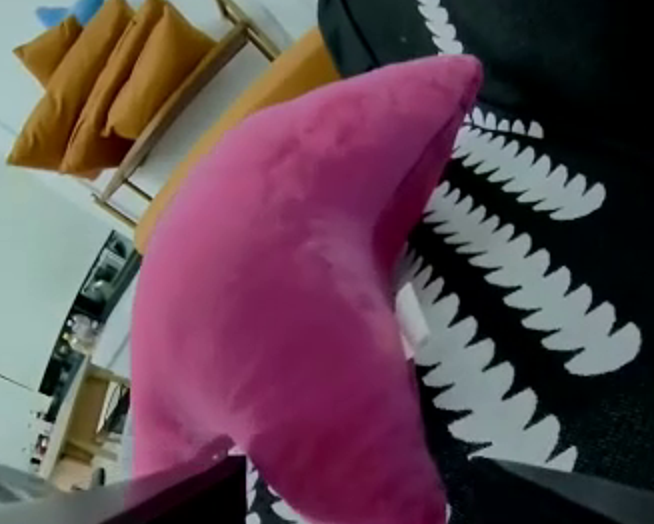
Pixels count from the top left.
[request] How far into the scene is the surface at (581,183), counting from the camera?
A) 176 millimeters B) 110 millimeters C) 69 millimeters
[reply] A) 176 millimeters
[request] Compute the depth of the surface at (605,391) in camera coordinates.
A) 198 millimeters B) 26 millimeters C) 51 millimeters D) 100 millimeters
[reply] D) 100 millimeters
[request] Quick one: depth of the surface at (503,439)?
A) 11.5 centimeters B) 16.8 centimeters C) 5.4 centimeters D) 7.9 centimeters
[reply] A) 11.5 centimeters
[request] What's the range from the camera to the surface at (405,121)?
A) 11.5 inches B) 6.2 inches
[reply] B) 6.2 inches
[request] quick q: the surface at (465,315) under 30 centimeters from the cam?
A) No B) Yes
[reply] B) Yes
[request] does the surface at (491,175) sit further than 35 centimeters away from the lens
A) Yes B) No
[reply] B) No
